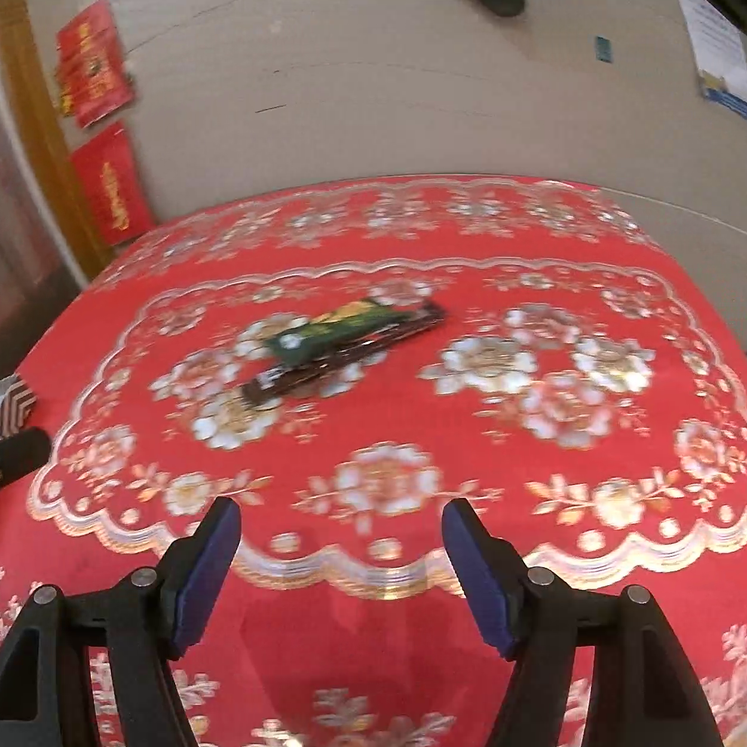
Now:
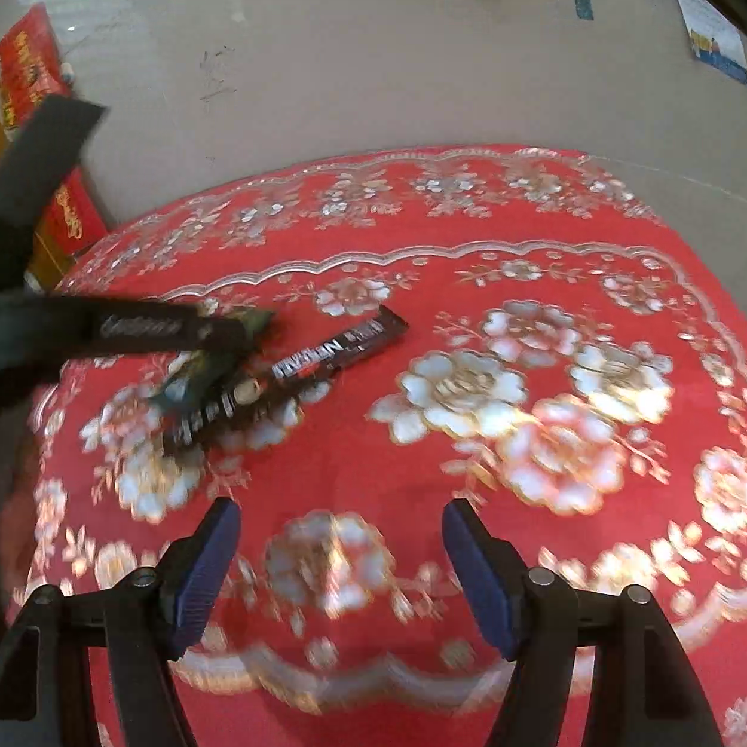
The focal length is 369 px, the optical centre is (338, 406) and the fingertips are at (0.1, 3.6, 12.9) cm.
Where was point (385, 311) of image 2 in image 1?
[427, 304]
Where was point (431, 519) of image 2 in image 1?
[468, 448]
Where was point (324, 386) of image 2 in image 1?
[381, 354]
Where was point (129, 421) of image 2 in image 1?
[204, 376]
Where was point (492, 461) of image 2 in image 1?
[512, 410]
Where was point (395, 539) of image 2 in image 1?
[442, 461]
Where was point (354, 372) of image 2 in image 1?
[404, 345]
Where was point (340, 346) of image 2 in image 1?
[393, 327]
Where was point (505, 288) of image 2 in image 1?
[523, 293]
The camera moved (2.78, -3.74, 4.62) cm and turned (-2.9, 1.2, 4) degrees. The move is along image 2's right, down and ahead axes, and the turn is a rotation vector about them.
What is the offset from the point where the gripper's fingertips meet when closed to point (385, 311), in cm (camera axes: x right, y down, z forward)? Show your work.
In image 1: (427, 304)
Lens distortion: too large to triangulate
Depth by eye ~ 20.5 cm
Right of the camera ~ 2.7 cm
Down from the camera ~ -5.4 cm
Offset = (right, down, depth) - fingertips = (2.7, -5.4, 20.5) - (0.1, 3.6, 12.9) = (2.6, -9.0, 7.6) cm
Between the fingers? no
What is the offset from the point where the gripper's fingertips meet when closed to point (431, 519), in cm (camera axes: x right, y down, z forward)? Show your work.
In image 1: (468, 448)
Lens distortion: small
With the camera's turn undone = (468, 448) rotated by (2.9, -1.2, -4) degrees = (461, 420)
Shift in y = 420 - 519 = -99 px
Pixels from centre = 420 - 406 = 14 px
Depth = (focal length * move down - pixels from centre * move ahead) / shift = (369 * (-3.74) - 14 * 4.62) / (-99) = (-1380.06 - 64.68) / (-99) = -1444.74 / (-99) = 14.6 cm
Right of the camera ~ 3.9 cm
Down from the camera ~ 4.7 cm
Offset = (right, down, depth) - fingertips = (3.9, 4.7, 14.6) - (0.1, 3.6, 12.9) = (3.8, 1.1, 1.7) cm
Between the fingers? maybe
